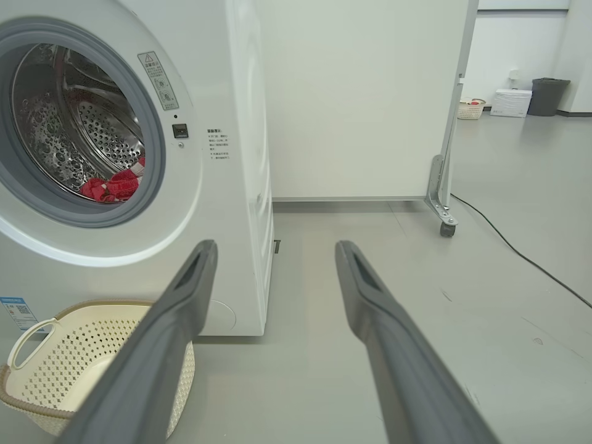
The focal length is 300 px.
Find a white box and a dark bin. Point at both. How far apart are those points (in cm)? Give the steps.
White box: pixel (511, 103), depth ≈ 264.1 cm
Dark bin: pixel (547, 96), depth ≈ 244.6 cm
Difference across the image ≈ 17.5 cm
Depth difference = 264.1 - 244.6 = 19.5 cm
Straight-line distance = sqrt(difference across the image^2 + depth difference^2) = sqrt(17.5^2 + 19.5^2) = 26.2 cm
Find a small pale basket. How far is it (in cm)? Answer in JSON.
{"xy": [469, 110], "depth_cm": 261.8}
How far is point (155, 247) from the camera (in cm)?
56.5
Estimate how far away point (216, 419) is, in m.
0.54
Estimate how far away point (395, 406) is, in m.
0.07
